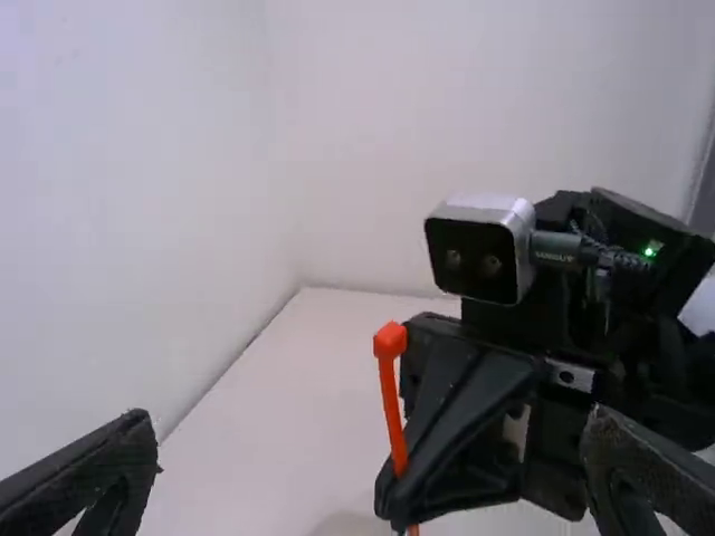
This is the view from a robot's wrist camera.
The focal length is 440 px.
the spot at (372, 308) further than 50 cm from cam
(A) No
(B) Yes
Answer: B
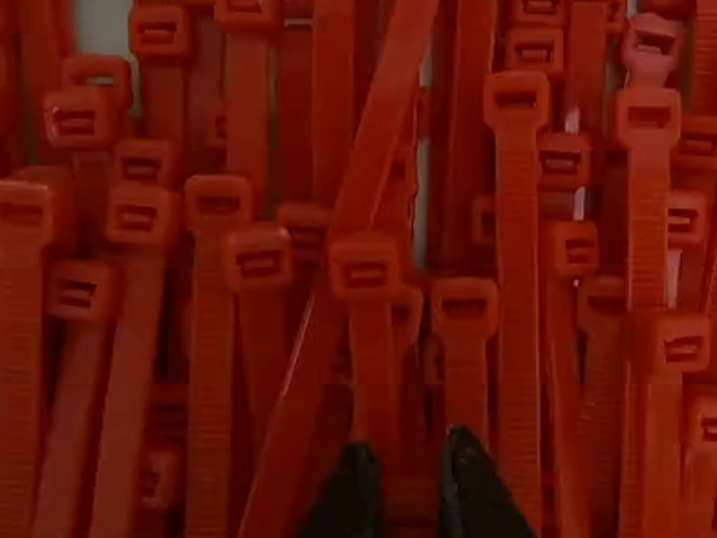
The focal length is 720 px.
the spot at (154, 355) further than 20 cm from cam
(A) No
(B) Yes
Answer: A
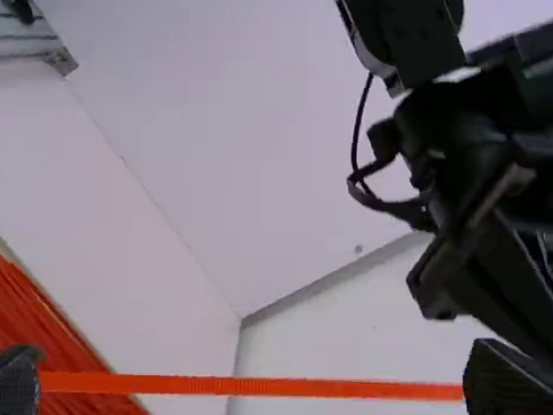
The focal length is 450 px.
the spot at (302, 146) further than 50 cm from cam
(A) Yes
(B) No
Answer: A
